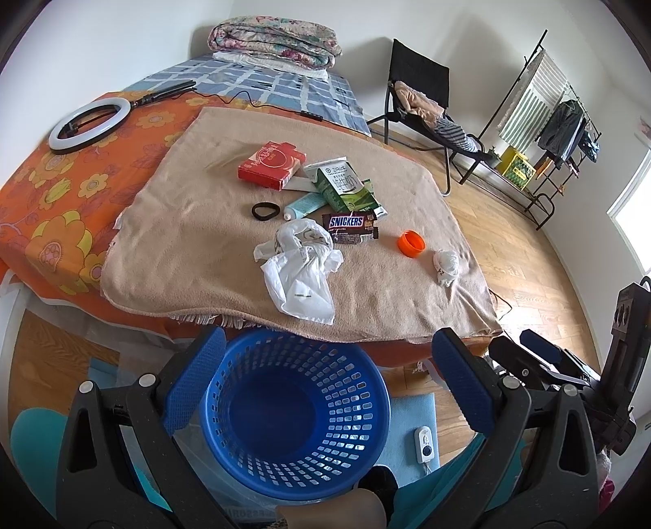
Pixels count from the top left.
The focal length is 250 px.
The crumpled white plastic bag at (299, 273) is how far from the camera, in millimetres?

approximately 277 mm

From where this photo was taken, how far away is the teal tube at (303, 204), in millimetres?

approximately 374 mm

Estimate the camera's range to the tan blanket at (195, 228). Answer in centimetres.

approximately 28.9 cm

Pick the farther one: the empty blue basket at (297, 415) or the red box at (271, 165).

the empty blue basket

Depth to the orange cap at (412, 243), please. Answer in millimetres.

approximately 421 mm

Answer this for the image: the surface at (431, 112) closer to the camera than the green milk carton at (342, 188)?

no

